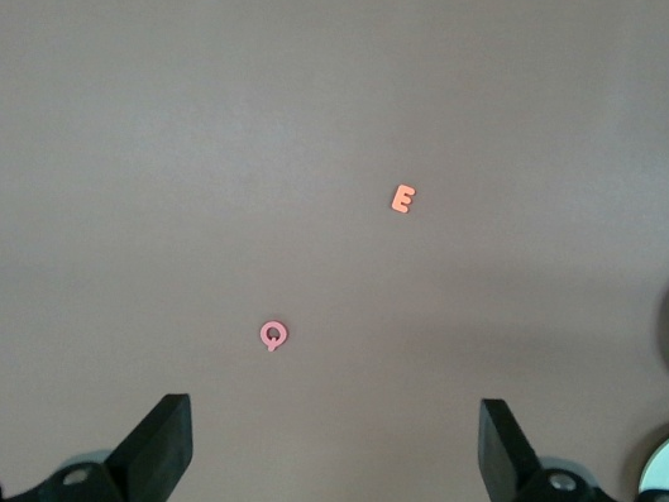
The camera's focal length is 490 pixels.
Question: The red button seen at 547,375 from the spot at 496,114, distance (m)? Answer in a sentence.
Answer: This photo doesn't show any red button.

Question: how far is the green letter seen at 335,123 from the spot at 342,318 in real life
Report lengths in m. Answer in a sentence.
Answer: I can't see the green letter here.

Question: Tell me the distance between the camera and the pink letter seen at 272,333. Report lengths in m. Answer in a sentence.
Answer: From where the picture was taken, the pink letter seen at 272,333 is about 0.636 metres away.

